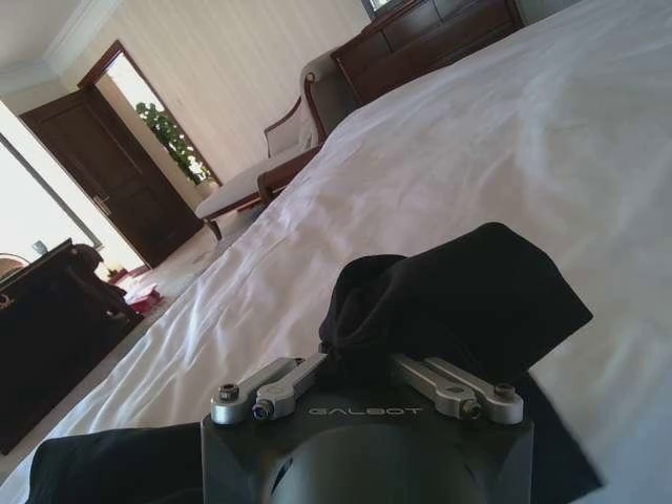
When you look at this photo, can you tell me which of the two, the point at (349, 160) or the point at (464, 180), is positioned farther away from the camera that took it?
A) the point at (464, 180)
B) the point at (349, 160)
B
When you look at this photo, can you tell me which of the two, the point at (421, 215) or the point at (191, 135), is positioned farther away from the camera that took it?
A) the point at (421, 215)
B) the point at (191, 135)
B
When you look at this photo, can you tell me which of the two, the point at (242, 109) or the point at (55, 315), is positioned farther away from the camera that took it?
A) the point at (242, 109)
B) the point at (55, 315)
A
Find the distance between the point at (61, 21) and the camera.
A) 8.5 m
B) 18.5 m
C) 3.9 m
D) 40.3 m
C
